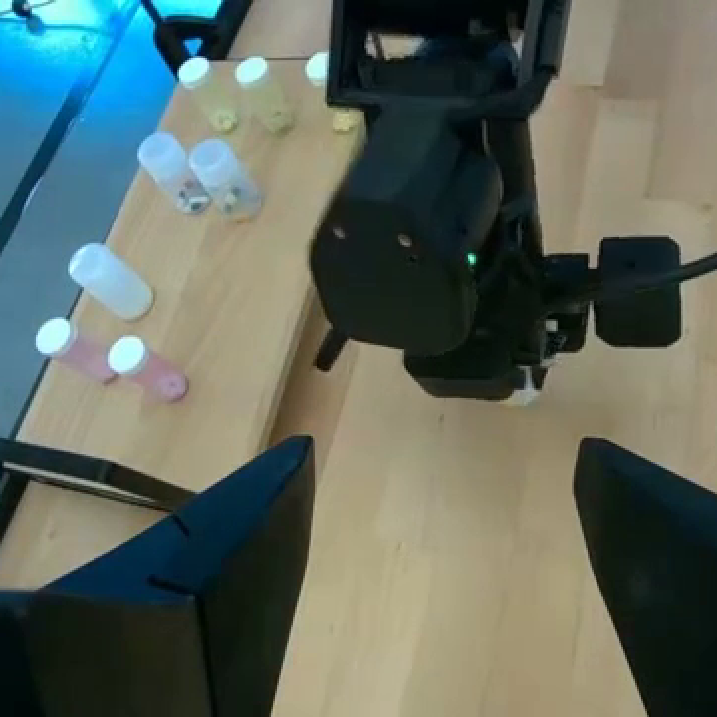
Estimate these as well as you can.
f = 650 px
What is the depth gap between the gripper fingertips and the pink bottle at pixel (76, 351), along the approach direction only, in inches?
I'd say 12.8 in.

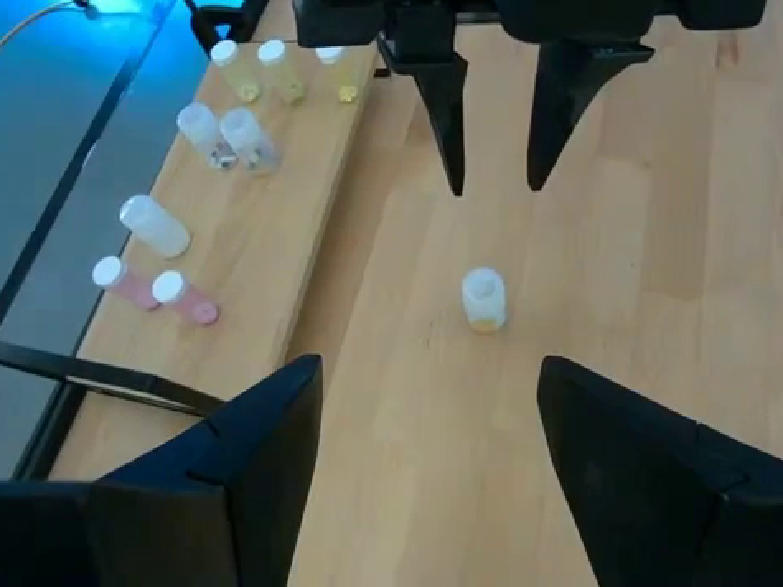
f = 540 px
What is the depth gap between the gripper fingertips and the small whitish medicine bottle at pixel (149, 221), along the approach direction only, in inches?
I'd say 14.1 in.

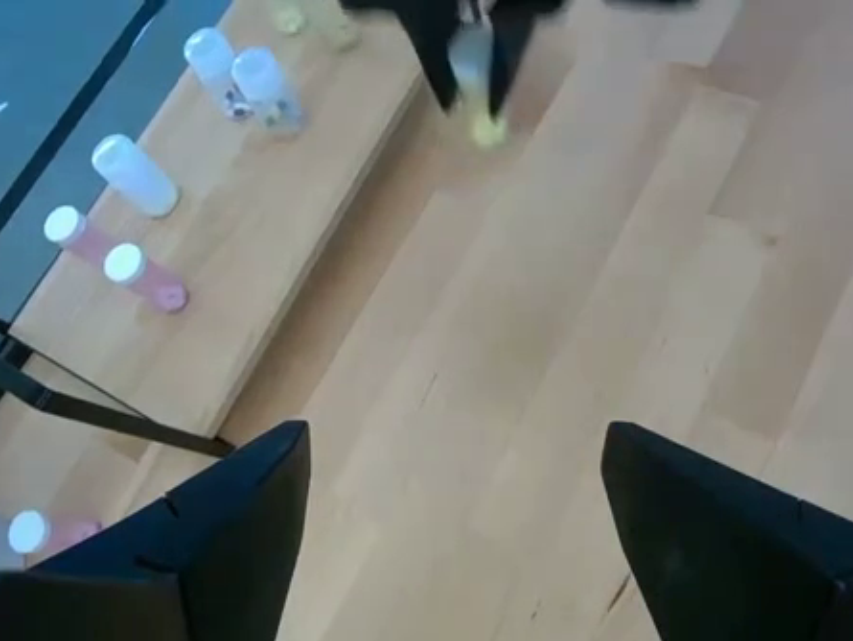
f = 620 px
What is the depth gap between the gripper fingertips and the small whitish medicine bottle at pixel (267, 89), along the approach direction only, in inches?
I'd say 14.5 in.

